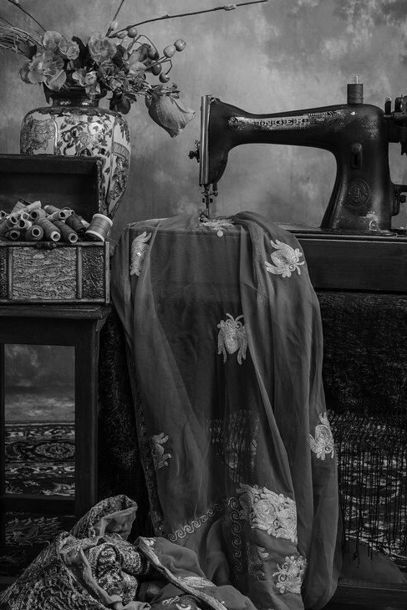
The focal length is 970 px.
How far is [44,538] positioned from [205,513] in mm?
954

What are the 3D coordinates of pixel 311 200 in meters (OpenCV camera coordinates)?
(0.58, -0.56, 5.26)

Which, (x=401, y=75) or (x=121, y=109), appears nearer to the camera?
(x=121, y=109)

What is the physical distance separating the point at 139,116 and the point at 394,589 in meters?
3.35

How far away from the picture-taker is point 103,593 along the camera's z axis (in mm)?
2000

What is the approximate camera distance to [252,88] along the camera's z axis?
512cm

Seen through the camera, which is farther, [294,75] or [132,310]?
[294,75]

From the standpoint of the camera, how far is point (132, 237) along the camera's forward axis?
2381mm

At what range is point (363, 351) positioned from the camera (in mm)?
2330

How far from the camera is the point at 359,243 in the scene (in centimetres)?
238

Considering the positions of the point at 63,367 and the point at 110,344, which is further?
the point at 63,367

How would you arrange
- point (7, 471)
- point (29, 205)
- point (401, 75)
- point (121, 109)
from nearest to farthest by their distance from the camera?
point (29, 205)
point (121, 109)
point (7, 471)
point (401, 75)

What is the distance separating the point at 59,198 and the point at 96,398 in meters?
0.52

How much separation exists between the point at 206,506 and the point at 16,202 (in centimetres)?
88

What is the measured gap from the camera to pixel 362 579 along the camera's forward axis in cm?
261

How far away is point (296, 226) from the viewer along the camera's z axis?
264cm

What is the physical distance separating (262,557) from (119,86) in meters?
1.28

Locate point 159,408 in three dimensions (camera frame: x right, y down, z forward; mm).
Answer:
(-106, 246, 2311)

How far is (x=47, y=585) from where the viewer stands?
2.01 m

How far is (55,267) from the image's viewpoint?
2.21 m

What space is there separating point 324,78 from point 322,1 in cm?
39

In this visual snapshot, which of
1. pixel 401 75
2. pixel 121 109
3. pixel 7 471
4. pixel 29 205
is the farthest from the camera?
pixel 401 75

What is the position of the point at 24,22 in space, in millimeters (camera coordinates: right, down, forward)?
(-914, -1442, 5023)
